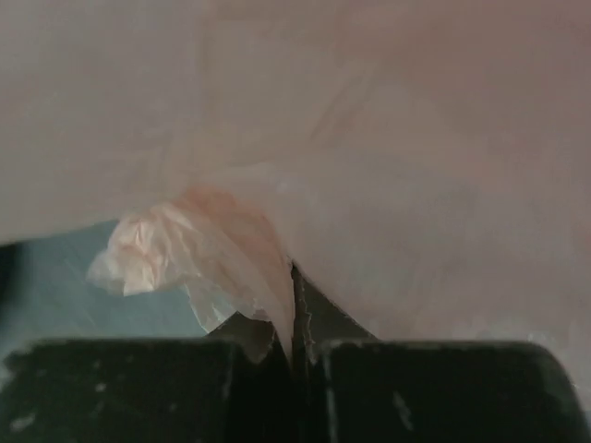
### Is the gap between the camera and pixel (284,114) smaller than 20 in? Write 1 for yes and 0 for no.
1

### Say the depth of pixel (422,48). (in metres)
That's 0.329 m.

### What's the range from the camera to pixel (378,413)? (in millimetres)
Roughly 29 mm from the viewpoint.

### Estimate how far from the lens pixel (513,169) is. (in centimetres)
About 31.7 cm from the camera.

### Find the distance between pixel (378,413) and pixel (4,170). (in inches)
My estimate is 16.5 in.

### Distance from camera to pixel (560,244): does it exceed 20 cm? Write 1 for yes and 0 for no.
1

